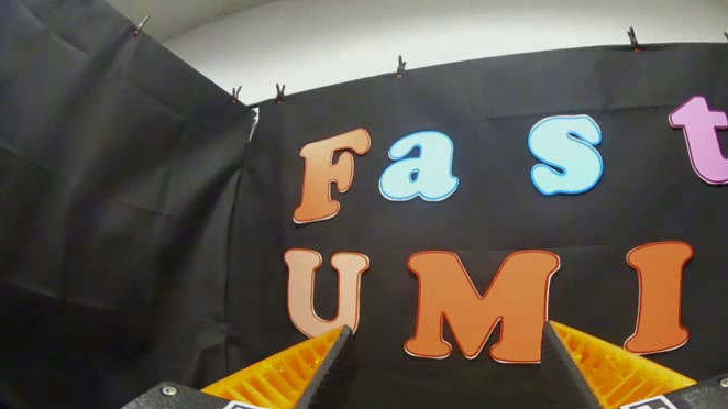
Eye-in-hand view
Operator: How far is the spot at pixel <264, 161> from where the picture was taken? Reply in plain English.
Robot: Maybe 139.1 cm.
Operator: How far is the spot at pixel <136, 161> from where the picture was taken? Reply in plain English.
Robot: Maybe 107.8 cm.
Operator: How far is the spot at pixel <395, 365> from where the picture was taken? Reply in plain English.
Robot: Maybe 84.0 cm.
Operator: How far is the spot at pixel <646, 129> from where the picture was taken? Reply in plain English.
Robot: Maybe 68.8 cm.
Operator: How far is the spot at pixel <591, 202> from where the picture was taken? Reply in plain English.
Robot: Maybe 71.8 cm.
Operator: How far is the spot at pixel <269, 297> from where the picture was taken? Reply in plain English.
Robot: Maybe 114.5 cm.
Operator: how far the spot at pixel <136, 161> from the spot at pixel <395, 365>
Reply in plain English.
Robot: Best guess: 109.4 cm.
